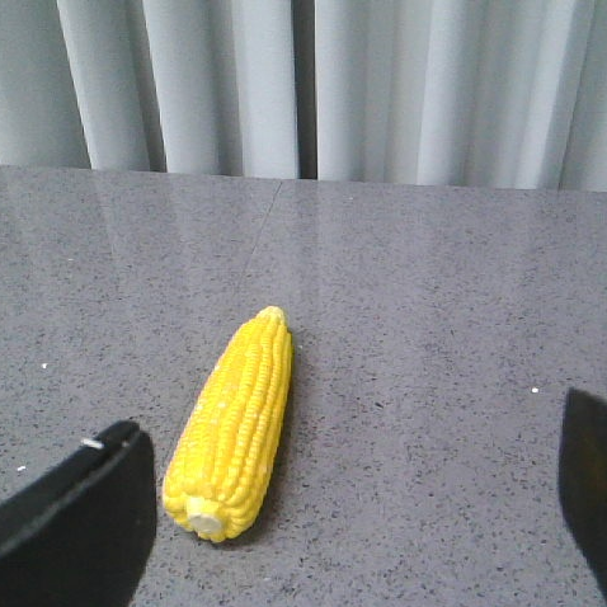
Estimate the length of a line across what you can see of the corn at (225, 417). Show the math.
Physical span ≈ 4.8 cm
Opposite edges: (195, 406), (279, 437)
Apparent span = √((279 - 195)² + (437 - 406)²) = 90 px
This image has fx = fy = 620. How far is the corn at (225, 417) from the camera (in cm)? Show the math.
Depth = focal length · physical span / apparent span = 620 · 4.8 / 90 = 33.1 cm
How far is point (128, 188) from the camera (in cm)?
68.0
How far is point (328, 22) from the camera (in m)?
0.628
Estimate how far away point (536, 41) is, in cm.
62.3
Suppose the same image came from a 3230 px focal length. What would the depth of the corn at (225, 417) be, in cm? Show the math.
Depth = focal length · physical span / apparent span = 3230 · 4.8 / 90 = 172.3 cm
